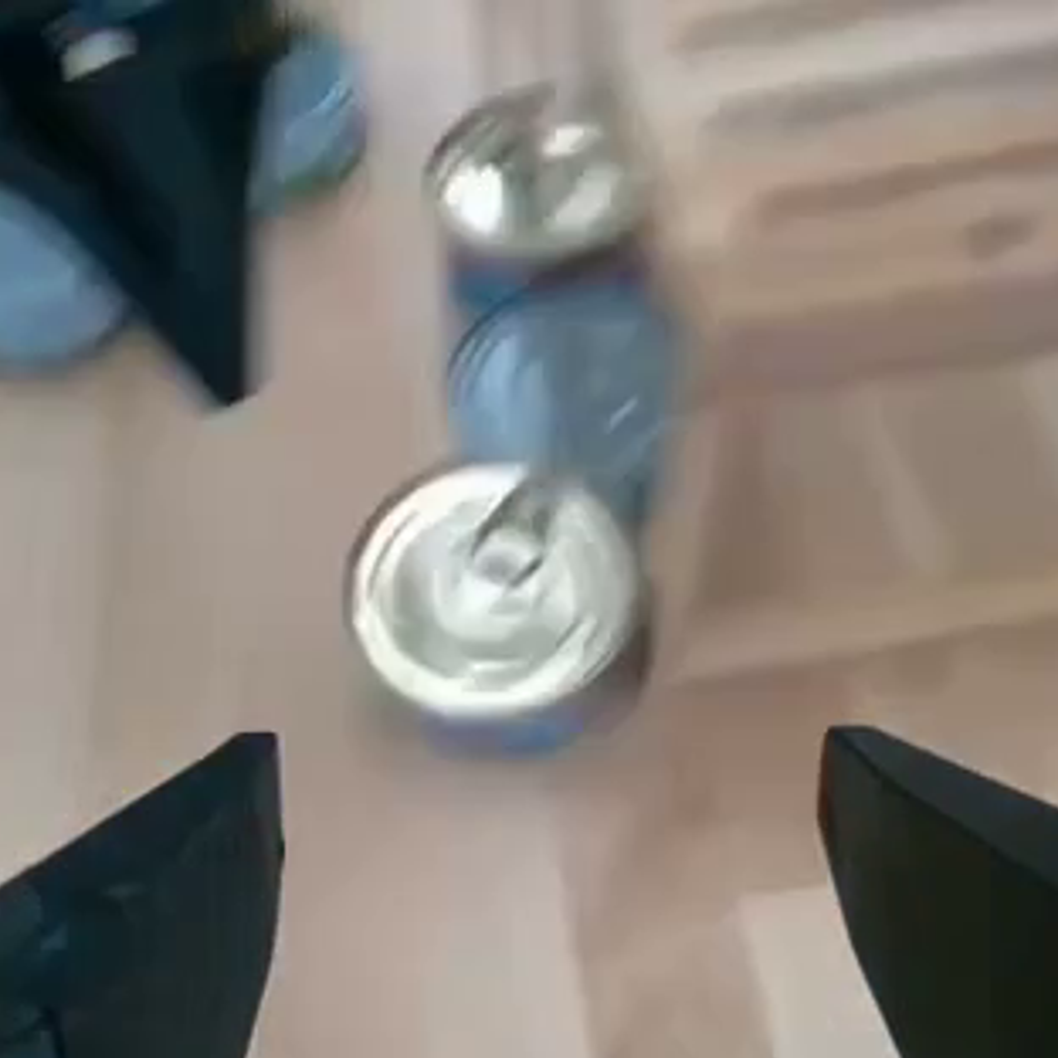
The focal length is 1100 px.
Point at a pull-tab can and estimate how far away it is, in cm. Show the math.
Pixel: (500, 608)
Endpoints: (350, 595), (639, 595)
Span in the image = 639 - 350 = 289 px
Actual span ≈ 8.6 cm
Depth = focal length × actual span / span in the image = 1100 × 8.6 / 289 = 32.7 cm
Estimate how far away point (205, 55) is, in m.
0.214
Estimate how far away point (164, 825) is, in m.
0.083
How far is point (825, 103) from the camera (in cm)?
23.3
